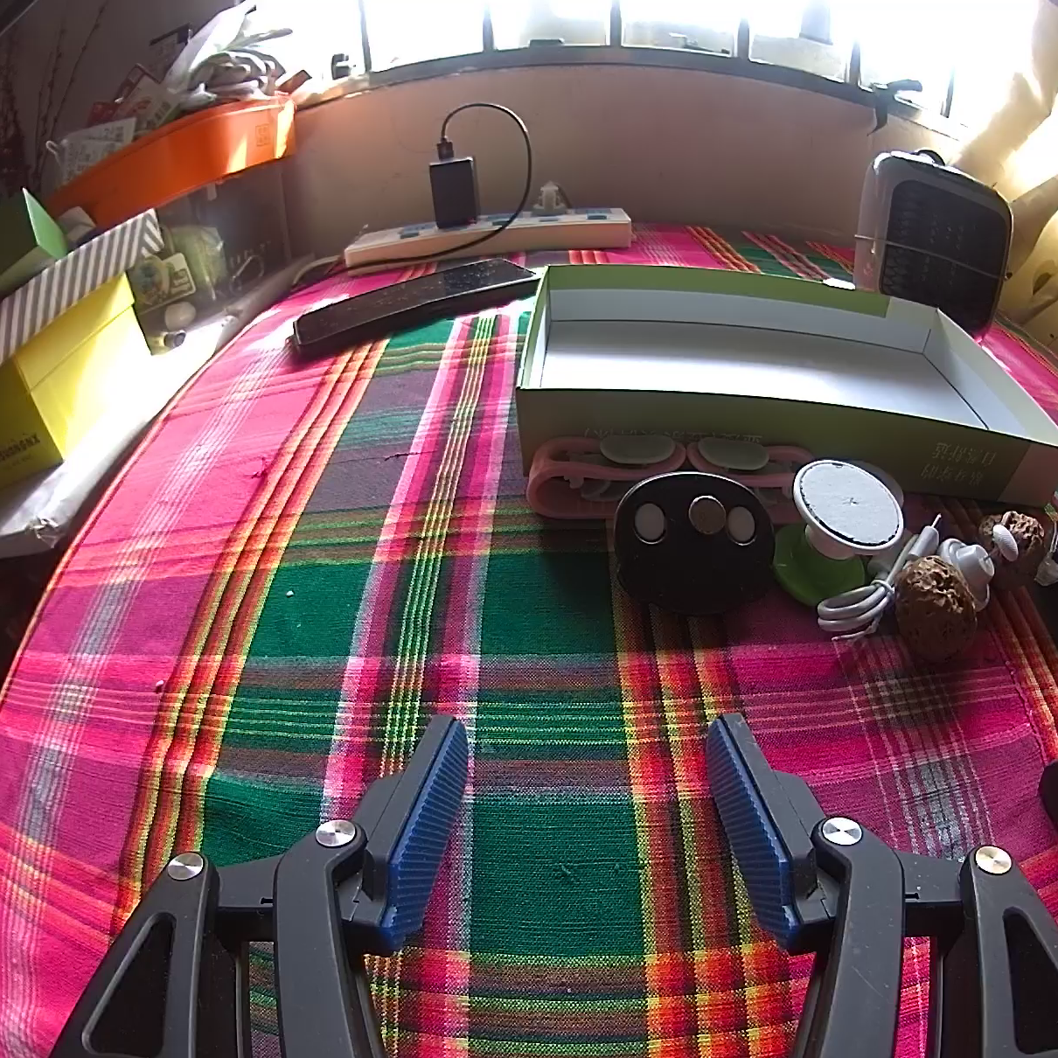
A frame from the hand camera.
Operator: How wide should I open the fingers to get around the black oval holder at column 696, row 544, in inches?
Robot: It's about 1.8 inches across.
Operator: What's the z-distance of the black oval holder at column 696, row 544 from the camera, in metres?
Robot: 0.141 metres from the camera.
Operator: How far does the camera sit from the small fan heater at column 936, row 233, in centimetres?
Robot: Close to 24.4 centimetres.
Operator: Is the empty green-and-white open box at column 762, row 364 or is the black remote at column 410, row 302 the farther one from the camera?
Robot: The black remote lies farther out.
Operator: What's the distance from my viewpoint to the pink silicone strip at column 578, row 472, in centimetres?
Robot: About 16.1 centimetres.
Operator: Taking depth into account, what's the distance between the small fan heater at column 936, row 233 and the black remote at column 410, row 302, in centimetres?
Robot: It comes to 35.1 centimetres.
